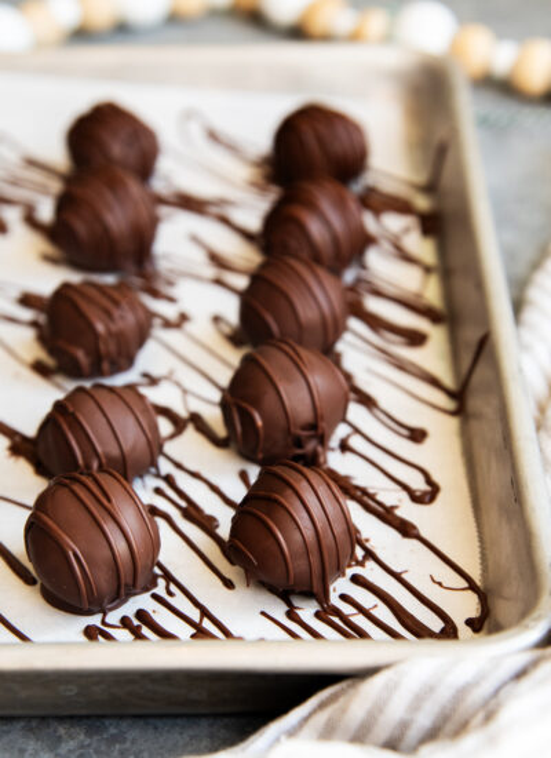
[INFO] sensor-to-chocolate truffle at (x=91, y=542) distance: 36 cm
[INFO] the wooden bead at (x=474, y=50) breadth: 2 cm
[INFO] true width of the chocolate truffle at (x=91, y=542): 3 cm
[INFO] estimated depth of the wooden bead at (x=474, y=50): 58 cm
